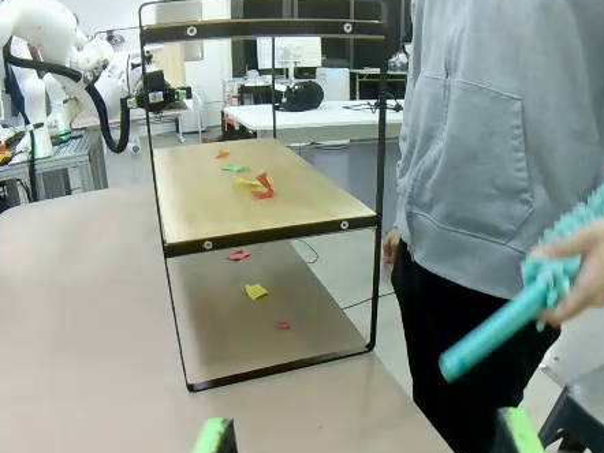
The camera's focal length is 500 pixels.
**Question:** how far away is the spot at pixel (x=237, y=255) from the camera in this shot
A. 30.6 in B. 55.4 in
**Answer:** A. 30.6 in

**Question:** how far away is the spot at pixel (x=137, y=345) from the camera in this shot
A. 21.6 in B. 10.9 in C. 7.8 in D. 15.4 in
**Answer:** A. 21.6 in

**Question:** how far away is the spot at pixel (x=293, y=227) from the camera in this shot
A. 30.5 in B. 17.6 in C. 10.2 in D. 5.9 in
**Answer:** B. 17.6 in

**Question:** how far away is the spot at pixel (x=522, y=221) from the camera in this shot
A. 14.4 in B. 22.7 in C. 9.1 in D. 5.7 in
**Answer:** B. 22.7 in

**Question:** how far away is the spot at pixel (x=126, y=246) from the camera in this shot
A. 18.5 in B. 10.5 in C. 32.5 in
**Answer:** C. 32.5 in

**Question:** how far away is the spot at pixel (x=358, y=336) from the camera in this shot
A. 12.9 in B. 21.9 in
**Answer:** B. 21.9 in

